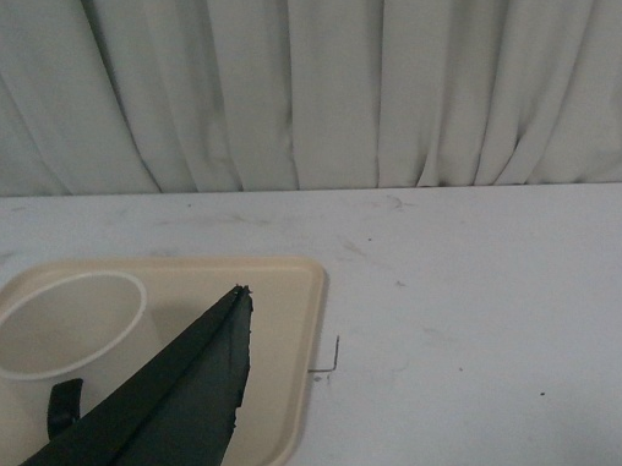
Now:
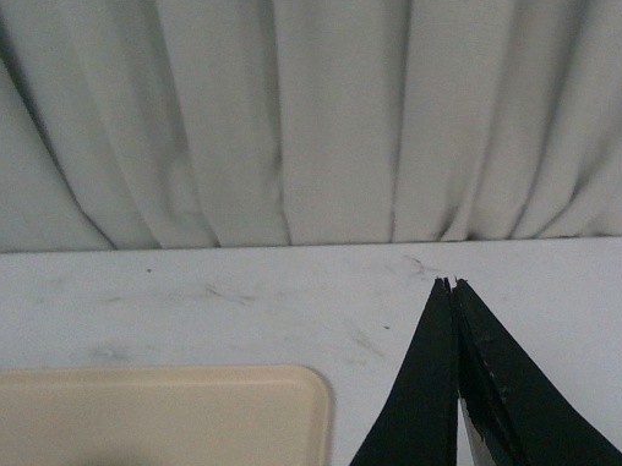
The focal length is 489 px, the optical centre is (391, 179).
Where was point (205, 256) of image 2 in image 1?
[232, 196]
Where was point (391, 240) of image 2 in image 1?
[377, 185]
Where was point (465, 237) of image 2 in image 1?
[437, 184]
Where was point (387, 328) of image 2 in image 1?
[370, 240]
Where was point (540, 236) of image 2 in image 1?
[496, 183]
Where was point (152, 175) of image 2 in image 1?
[195, 126]
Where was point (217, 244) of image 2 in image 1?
[241, 188]
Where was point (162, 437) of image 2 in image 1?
[205, 300]
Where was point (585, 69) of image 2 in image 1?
[511, 41]
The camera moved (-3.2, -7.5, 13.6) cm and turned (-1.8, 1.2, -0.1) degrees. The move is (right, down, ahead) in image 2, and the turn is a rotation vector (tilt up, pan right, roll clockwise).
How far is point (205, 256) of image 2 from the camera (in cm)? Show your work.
Match in image 1: (232, 196)
Lens distortion: small
Corrected for the turn = (232, 196) rotated by (1.8, -1.2, 0.1) degrees = (221, 180)
Disparity in y = 180 - 256 = -76 px
Pixels from centre = 180 - 179 = 1 px
Depth = (focal length * move down - pixels from centre * move ahead) / disparity = (489 * (-7.5) - 1 * 13.6) / (-76) = (-3667.5 - 13.6) / (-76) = -3681.1 / (-76) = 48.4 cm
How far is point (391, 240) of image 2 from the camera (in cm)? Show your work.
Match in image 1: (377, 185)
Lens distortion: small
Corrected for the turn = (377, 185) rotated by (1.8, -1.2, 0.1) degrees = (367, 170)
Disparity in y = 170 - 240 = -70 px
Pixels from centre = 170 - 179 = -9 px
Depth = (focal length * move down - pixels from centre * move ahead) / disparity = (489 * (-7.5) - (-9) * 13.6) / (-70) = (-3667.5 - (-122.4)) / (-70) = -3545.1 / (-70) = 50.6 cm
